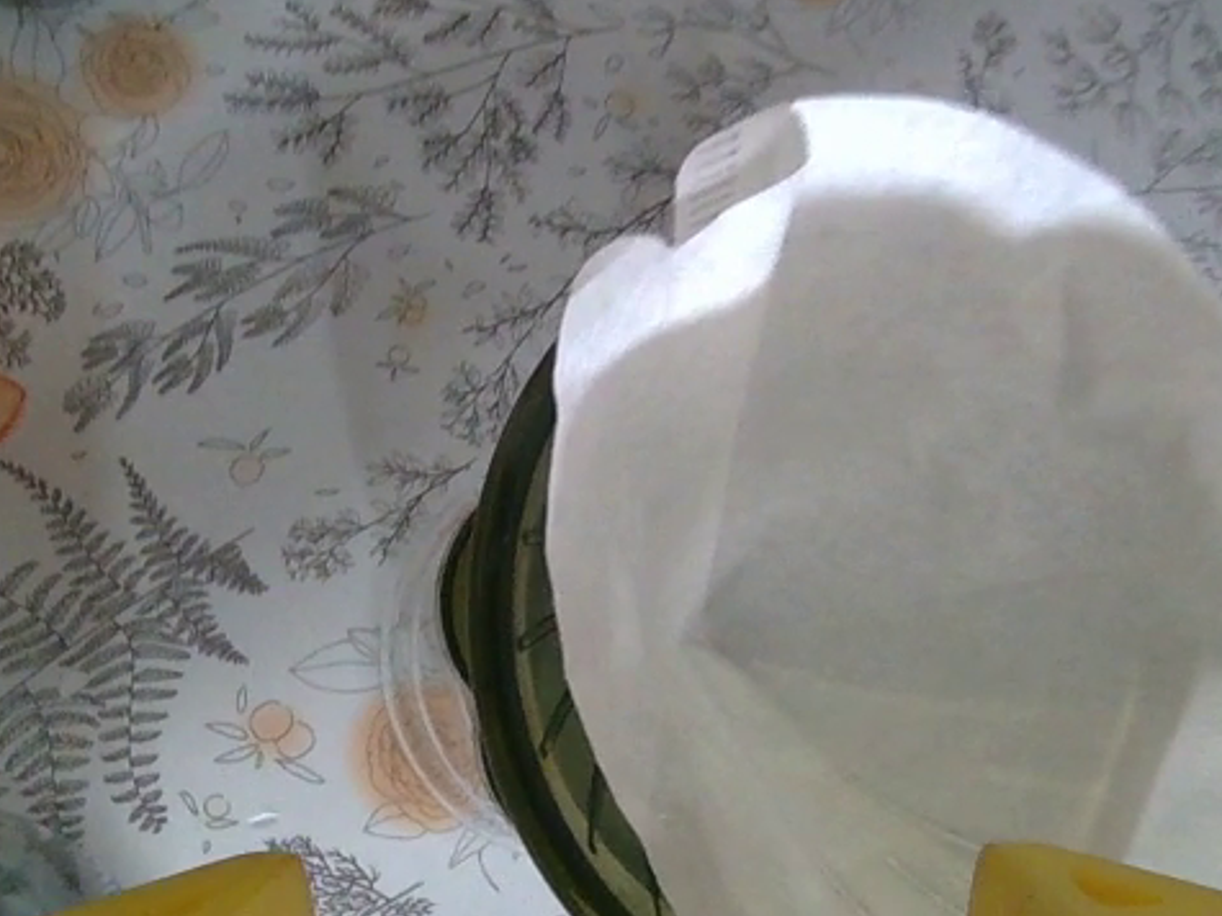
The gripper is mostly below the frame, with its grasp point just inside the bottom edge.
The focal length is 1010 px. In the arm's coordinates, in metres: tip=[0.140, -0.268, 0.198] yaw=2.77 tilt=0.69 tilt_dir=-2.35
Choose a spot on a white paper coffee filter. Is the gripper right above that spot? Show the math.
White paper coffee filter: pixel (891, 304)
Spot straight below the gripper: (424, 771)
Offset right in the picture ≈ 0.036 m
Offset up in the picture ≈ 0.064 m
Picture right, in the arm's axes = (cos(yaw), sin(yaw)) = (cos(2.77), sin(2.77)) = (-0.932, 0.363)
Picture up, in the arm's axes = (-sin(yaw), cos(yaw)) = (-0.363, -0.932)
Move = offset right · picture right + offset up · picture up = 0.036 · (-0.932, 0.363) + 0.064 · (-0.363, -0.932) = (-0.057, -0.047) m
New position = tip + move = (0.140, -0.268) + (-0.057, -0.047) = (0.083, -0.315) m
Length of the move = √((-0.057)² + (-0.047)²) = 0.074 m
Lined up (within 0.02 m)? 0.074 ≥ 0.02, so no
